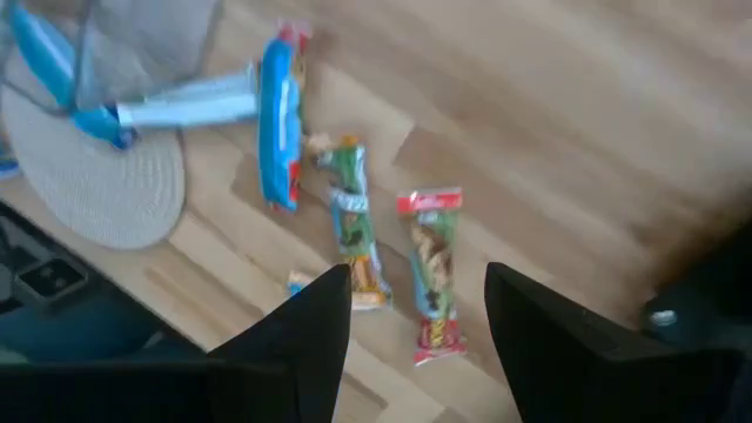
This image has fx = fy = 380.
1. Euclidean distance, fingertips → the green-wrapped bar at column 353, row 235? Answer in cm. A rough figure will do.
About 17 centimeters from the green-wrapped bar at column 353, row 235.
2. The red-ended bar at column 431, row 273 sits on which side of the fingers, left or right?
Right, as far as I can tell.
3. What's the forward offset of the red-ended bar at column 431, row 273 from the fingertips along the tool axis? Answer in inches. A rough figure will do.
Roughly 5 inches ahead of the tips.
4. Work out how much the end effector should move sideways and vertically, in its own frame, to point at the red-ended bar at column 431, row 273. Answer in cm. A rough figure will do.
Move 3 centimeters right and 8 centimeters down.
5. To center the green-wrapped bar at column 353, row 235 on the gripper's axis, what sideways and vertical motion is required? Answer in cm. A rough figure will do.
Move 3 centimeters left and 6 centimeters down.
